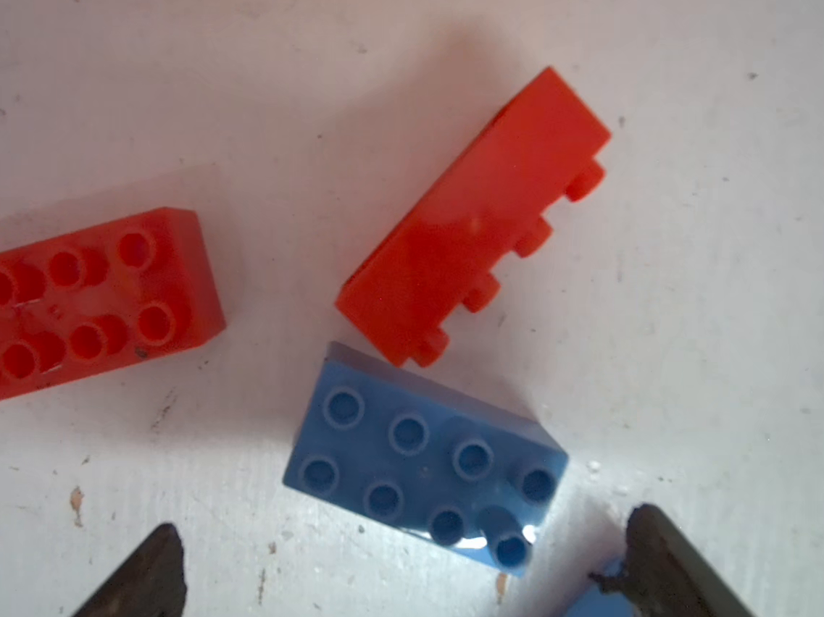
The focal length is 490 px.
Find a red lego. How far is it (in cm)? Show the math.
Position in the image: (525, 164)
Edges: (371, 341), (586, 107)
Size in pixels = sqrt((586 - 371)**2 + (341 - 107)**2) = 318 px
Actual size ~ 6.3 cm
Depth = focal length * actual size / size in pixels = 490 * 6.3 / 318 = 9.7 cm
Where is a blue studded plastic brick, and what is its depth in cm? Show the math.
Position in the image: (419, 457)
Edges: (306, 412), (547, 506)
Size in pixels = sqrt((547 - 306)**2 + (506 - 412)**2) = 259 px
Actual size ~ 6.1 cm
Depth = focal length * actual size / size in pixels = 490 * 6.1 / 259 = 11.5 cm
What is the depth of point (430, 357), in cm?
10.9
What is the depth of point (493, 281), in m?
0.107
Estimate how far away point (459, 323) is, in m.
0.134
